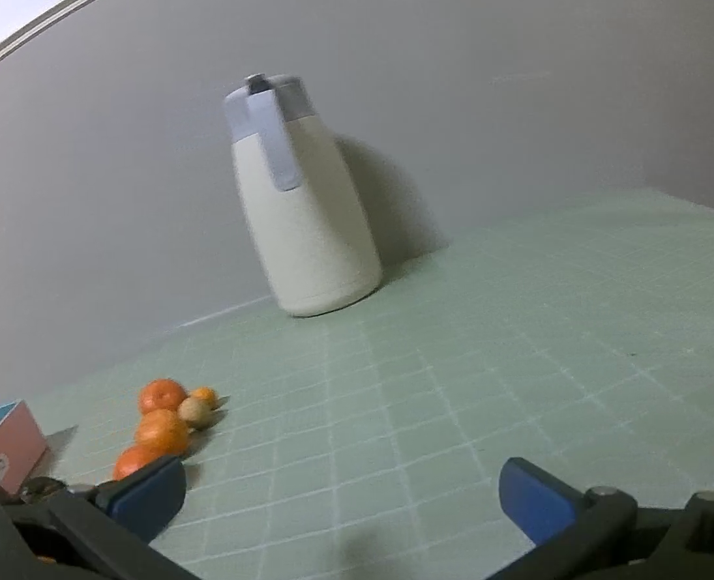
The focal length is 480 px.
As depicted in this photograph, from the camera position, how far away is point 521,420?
25.2 centimetres

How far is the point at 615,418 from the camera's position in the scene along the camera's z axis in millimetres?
224

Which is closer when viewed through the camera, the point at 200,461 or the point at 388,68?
the point at 200,461

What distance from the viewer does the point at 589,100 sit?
635 mm

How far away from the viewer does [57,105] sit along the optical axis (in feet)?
1.970

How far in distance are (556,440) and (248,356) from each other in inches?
13.74

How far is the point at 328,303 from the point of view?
54.7 centimetres

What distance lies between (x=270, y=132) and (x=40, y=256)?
463 mm

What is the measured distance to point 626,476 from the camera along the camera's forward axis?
182mm

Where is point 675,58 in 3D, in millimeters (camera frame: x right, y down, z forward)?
(528, -406, 617)

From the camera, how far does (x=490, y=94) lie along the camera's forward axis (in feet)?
2.069

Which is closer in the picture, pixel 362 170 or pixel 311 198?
pixel 311 198

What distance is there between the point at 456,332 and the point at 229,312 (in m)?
0.392

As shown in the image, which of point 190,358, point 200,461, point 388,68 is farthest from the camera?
point 388,68

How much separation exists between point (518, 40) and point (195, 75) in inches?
17.99

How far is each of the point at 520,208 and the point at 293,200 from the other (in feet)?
1.121

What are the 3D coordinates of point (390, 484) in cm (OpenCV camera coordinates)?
(1.8, 10.0, 23.7)

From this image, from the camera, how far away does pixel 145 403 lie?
1.210ft

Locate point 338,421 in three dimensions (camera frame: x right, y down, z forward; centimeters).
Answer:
(-1.2, 8.8, 31.7)

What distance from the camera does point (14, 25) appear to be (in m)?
0.569

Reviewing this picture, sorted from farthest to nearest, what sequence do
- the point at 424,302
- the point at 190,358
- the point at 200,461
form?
1. the point at 190,358
2. the point at 424,302
3. the point at 200,461

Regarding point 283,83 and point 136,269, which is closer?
point 283,83

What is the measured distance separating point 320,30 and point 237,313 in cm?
41.8
